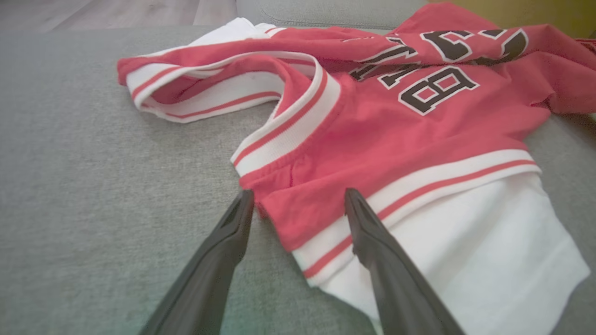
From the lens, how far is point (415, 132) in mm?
149

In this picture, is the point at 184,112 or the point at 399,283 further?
the point at 184,112

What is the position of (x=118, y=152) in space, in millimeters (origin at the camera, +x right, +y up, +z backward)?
(-102, 14, -126)

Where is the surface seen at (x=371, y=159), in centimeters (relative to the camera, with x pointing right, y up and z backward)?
(4.3, 1.0, -13.3)

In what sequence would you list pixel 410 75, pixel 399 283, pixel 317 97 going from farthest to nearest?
pixel 410 75 > pixel 317 97 > pixel 399 283

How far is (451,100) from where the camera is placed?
0.166 metres

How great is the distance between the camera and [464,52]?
0.572 feet

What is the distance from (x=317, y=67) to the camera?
131 mm

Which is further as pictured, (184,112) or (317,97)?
(184,112)

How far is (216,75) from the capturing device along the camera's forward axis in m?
0.143

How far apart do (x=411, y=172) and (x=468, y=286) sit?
59 millimetres

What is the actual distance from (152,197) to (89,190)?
0.109 ft

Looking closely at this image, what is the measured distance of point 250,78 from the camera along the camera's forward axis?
0.489 feet

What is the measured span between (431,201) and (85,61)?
0.945 ft

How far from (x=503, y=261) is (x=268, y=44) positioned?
0.570 feet

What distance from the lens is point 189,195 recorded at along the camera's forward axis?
11.5 cm

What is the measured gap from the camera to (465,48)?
17.4 centimetres

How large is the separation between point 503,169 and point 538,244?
4.1cm

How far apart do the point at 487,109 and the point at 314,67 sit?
0.139 m

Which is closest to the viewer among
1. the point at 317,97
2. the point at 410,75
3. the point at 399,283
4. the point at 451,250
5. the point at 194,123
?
the point at 399,283

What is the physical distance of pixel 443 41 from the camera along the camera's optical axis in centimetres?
17.4

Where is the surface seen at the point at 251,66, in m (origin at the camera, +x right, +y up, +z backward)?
(-0.029, 0.070, -0.143)

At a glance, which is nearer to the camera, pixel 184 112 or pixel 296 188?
pixel 296 188
